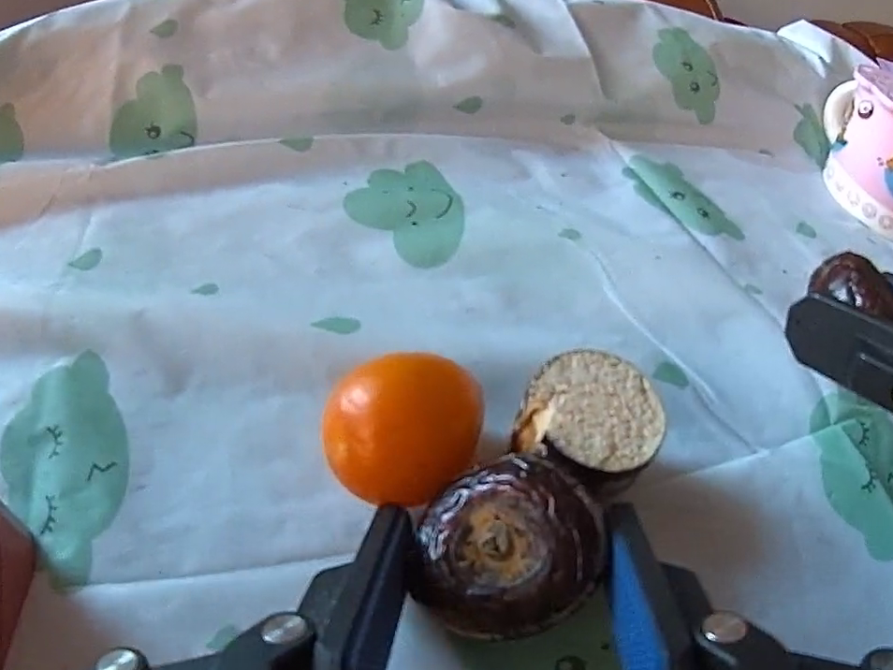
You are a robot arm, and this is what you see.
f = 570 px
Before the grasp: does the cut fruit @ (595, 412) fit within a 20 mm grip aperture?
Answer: No
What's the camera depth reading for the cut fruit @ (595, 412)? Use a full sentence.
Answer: From where the picture was taken, the cut fruit @ (595, 412) is about 125 mm away.
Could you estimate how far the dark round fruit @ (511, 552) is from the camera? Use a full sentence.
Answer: From the viewpoint of this photo, the dark round fruit @ (511, 552) is 105 mm away.
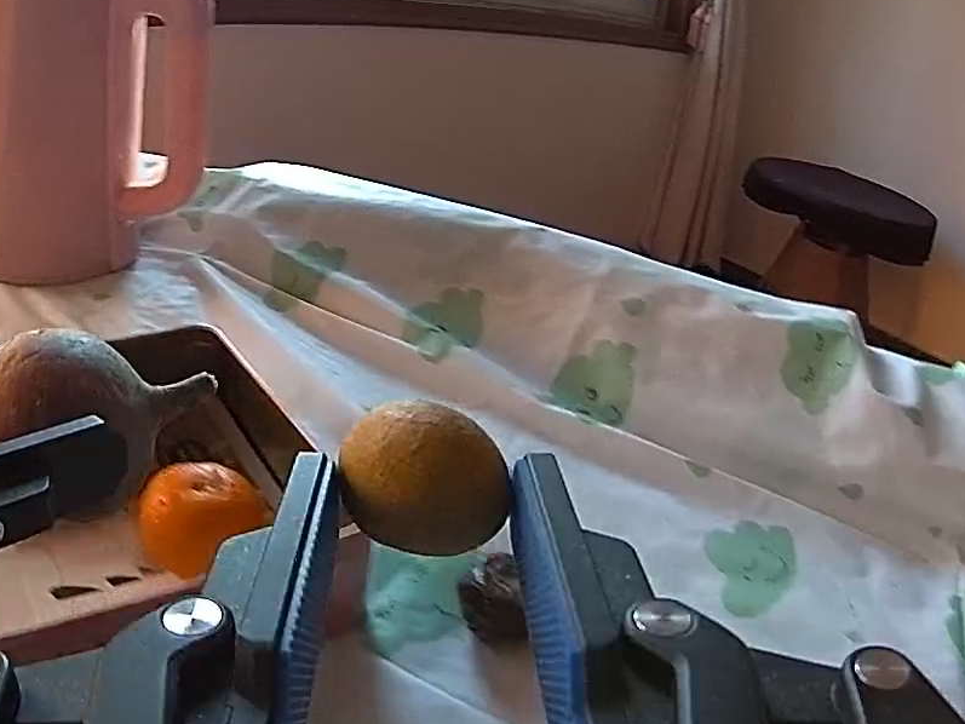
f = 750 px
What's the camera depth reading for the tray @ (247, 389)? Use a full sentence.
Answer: From where the picture was taken, the tray @ (247, 389) is about 309 mm away.
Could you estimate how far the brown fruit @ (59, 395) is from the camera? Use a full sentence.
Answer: From the viewpoint of this photo, the brown fruit @ (59, 395) is 143 mm away.
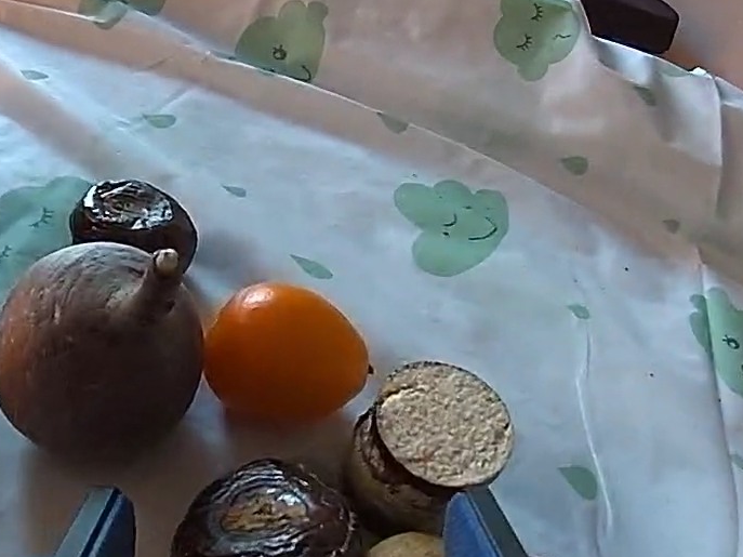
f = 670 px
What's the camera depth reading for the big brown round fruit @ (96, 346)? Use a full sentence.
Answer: From where the picture was taken, the big brown round fruit @ (96, 346) is about 125 mm away.
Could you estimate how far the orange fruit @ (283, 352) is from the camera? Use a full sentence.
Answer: From the viewpoint of this photo, the orange fruit @ (283, 352) is 152 mm away.
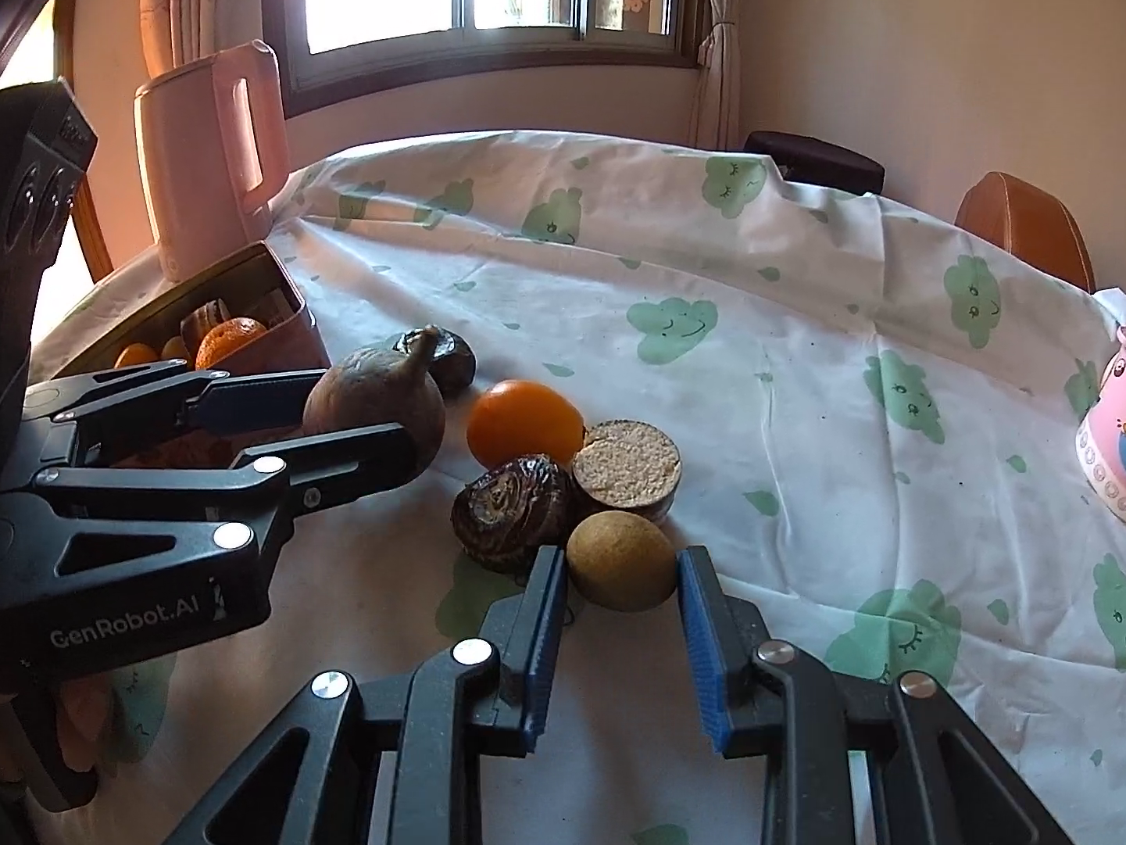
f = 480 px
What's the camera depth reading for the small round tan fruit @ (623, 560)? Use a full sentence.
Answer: From where the picture was taken, the small round tan fruit @ (623, 560) is about 109 mm away.
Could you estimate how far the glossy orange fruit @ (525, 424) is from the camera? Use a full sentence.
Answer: From the viewpoint of this photo, the glossy orange fruit @ (525, 424) is 155 mm away.
